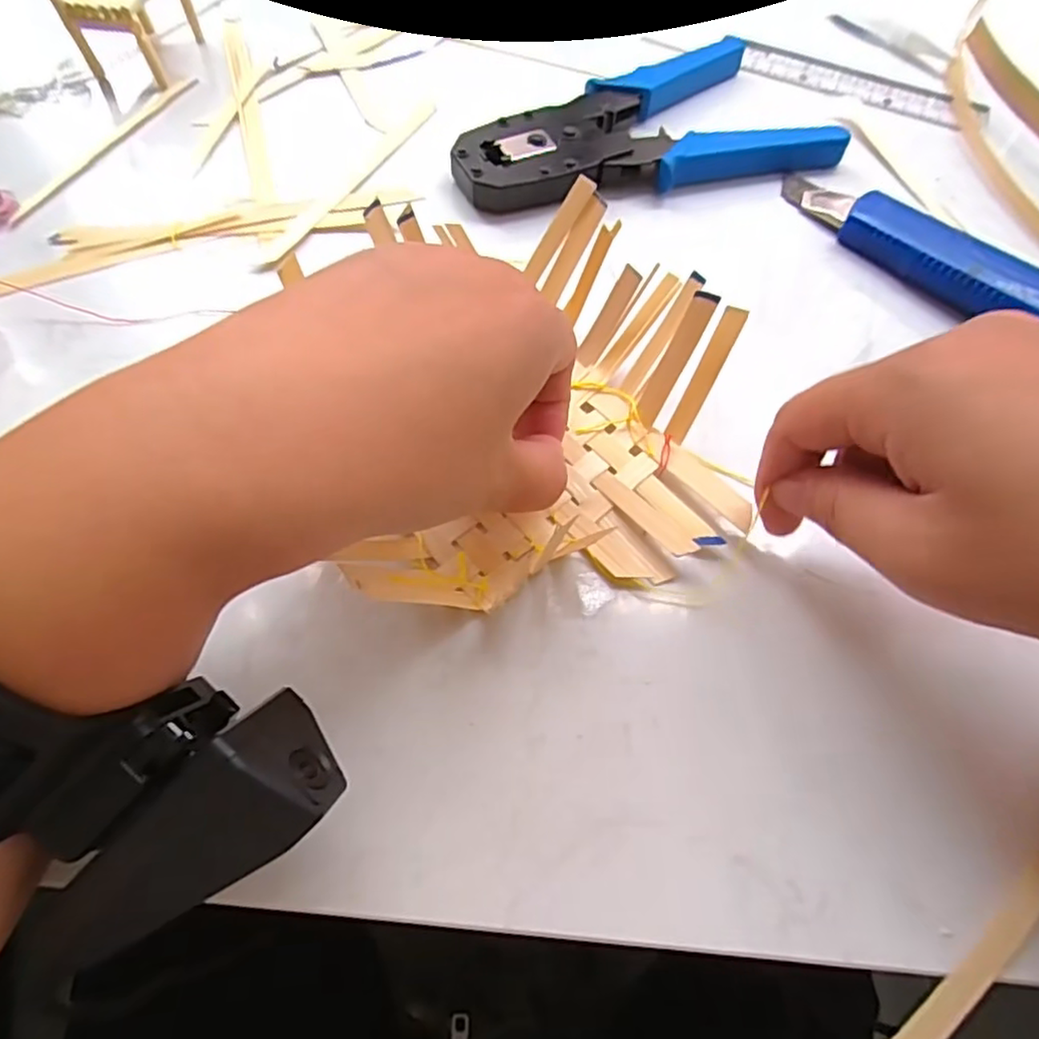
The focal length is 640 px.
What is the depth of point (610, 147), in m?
0.320
